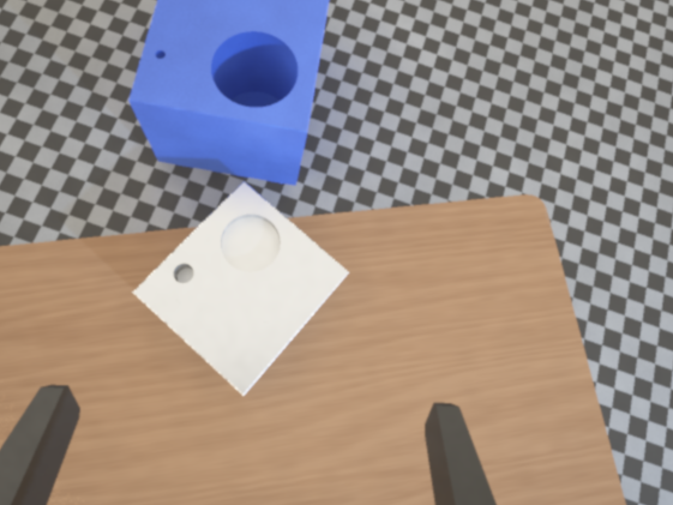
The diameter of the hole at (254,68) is 4 cm.
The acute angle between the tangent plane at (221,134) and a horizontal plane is 90°.
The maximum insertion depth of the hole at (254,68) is 5 cm.
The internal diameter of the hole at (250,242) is 3 cm.
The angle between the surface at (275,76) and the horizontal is 90°.
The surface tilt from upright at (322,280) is 90°.
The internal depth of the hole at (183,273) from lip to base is 1 cm.
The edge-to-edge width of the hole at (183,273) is 1 cm.
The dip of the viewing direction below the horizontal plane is 75°.
